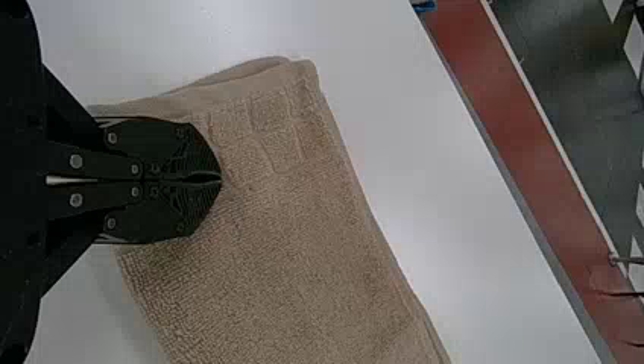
Hey, which is nearer the camera, the spot at (641,243) or the spot at (542,156)?
the spot at (542,156)
How much distance separates the camera from the spot at (562,96)?
2.63 m
Which is closest to the camera between the spot at (641,128) and the spot at (609,311)?
the spot at (609,311)
what is distance of the spot at (524,43) to the camera
2.44 m
Say the depth of the spot at (620,299).
2.45 m
Tell me the distance between the spot at (542,156) and the spot at (641,128).
2.60 m
